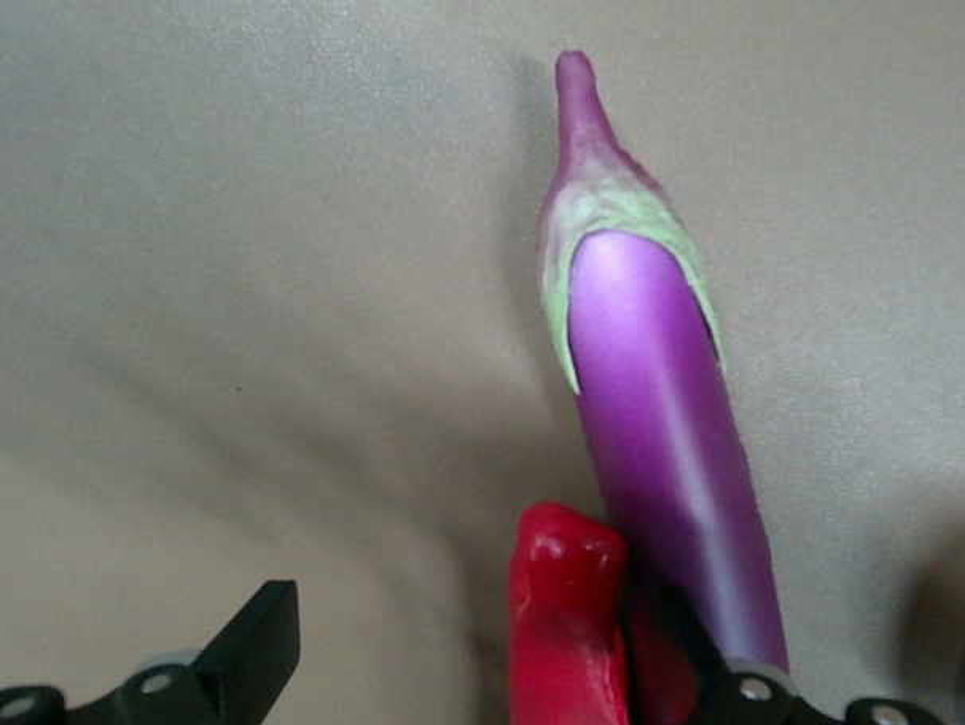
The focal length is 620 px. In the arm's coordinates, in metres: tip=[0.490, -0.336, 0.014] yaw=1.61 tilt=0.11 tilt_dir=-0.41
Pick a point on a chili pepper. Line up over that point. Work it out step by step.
Chili pepper: at (566, 646)
Where the gripper would land: (483, 584)
Gap right in the image ≈ 0.023 m
Gap up in the image ≈ 0.011 m (measured in the arm's xy plane; from this camera angle, the point appears below the landing spot)
Image right, in the arm's axes = (cos(yaw), sin(yaw)) = (cos(1.61), sin(1.61)) = (-0.039, 0.999)
Image up, in the arm's axes = (-sin(yaw), cos(yaw)) = (-0.999, -0.039)
Move = gap right · image right + gap up · image up = 0.023 · (-0.039, 0.999) + 0.011 · (-0.999, -0.039) = (-0.012, 0.023) m
Goal = tip + move = (0.490, -0.336) + (-0.012, 0.023) = (0.478, -0.313) m
Distance to move = √((-0.012)² + 0.023²) = 0.026 m
Lined up before the move (within 0.02 m)? 0.026 ≥ 0.02, so no
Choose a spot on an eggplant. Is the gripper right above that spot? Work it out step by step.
Eggplant: at (669, 432)
Where the gripper would land: (483, 584)
Gap right in the image ≈ 0.044 m
Gap up in the image ≈ 0.058 m
Image right, in the arm's axes = (cos(yaw), sin(yaw)) = (cos(1.61), sin(1.61)) = (-0.039, 0.999)
Image up, in the arm's axes = (-sin(yaw), cos(yaw)) = (-0.999, -0.039)
Move = gap right · image right + gap up · image up = 0.044 · (-0.039, 0.999) + 0.058 · (-0.999, -0.039) = (-0.060, 0.042) m
Goal = tip + move = (0.490, -0.336) + (-0.060, 0.042) = (0.430, -0.294) m
Distance to move = √((-0.060)² + 0.042²) = 0.073 m
Lined up (within 0.02 m)? 0.073 ≥ 0.02, so no
